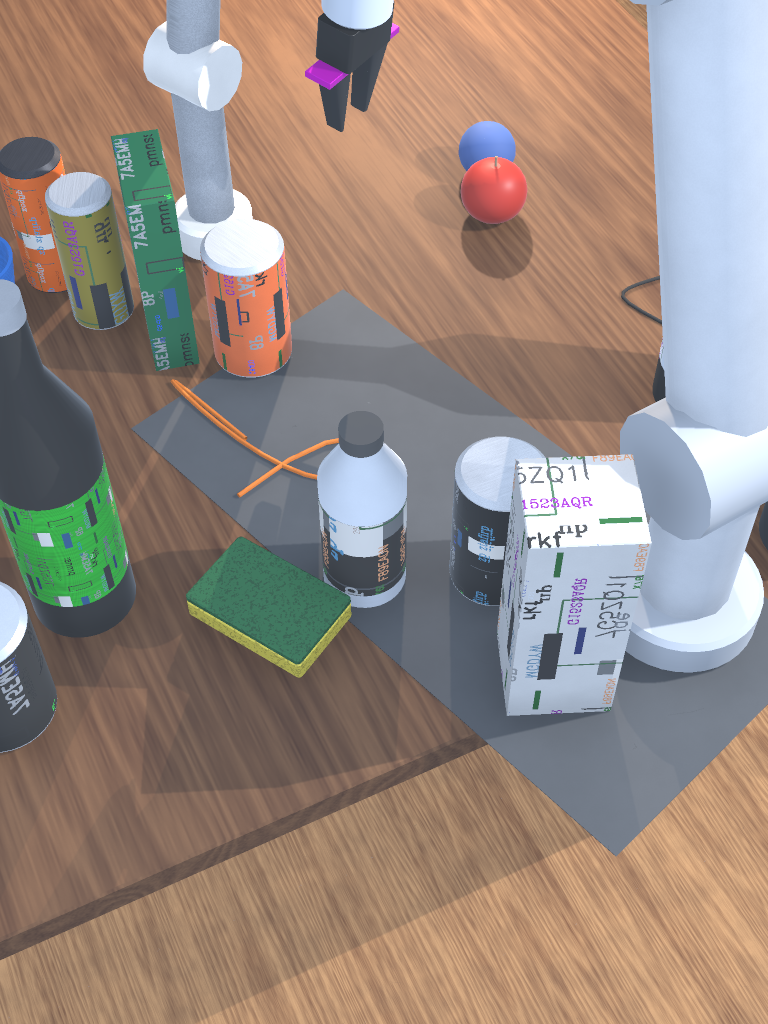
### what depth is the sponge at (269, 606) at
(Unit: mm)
1004 mm

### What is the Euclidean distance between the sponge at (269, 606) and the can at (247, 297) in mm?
256 mm

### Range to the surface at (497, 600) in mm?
1021 mm

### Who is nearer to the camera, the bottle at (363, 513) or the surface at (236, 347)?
the bottle at (363, 513)

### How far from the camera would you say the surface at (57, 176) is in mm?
1152 mm

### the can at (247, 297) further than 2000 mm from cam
no

